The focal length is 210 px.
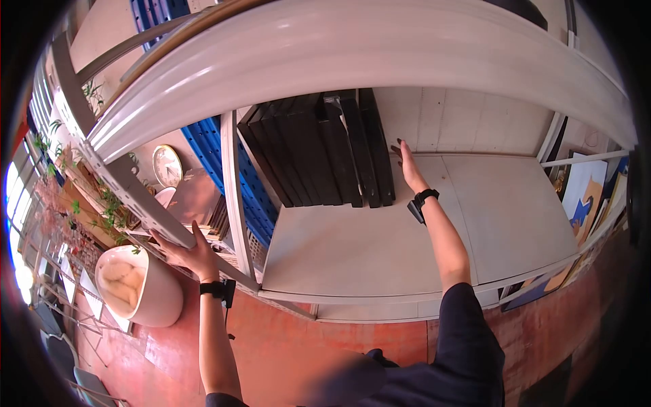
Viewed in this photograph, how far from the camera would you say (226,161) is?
20.85 inches

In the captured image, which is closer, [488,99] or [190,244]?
[190,244]

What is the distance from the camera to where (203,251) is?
35.5 centimetres

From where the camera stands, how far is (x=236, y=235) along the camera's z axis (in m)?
0.568

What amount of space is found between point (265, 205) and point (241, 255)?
0.276 m

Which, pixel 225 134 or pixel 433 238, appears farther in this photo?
pixel 225 134

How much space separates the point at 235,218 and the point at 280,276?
0.223 m

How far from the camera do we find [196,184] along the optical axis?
82.3cm

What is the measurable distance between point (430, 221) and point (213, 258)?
48.5 centimetres

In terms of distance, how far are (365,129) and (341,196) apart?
0.266m

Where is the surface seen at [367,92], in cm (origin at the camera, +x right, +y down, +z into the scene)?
(9.1, -22.6, 40.5)

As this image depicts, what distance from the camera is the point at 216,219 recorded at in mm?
689

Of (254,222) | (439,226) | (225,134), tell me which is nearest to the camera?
(439,226)

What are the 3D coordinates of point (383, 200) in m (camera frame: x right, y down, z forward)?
(0.192, 0.011, 0.674)

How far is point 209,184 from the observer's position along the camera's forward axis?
79.9cm

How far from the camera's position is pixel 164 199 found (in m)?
0.897

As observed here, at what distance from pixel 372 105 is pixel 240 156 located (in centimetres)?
45.3

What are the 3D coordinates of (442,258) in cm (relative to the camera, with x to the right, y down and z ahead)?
(25.5, 13.3, 39.2)

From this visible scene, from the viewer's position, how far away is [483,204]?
62.2cm

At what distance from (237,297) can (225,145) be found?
148.1 centimetres

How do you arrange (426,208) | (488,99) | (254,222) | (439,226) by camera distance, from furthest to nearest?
(254,222) > (488,99) > (426,208) > (439,226)

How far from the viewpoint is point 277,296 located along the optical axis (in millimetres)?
558

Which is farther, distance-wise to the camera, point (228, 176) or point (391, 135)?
point (391, 135)
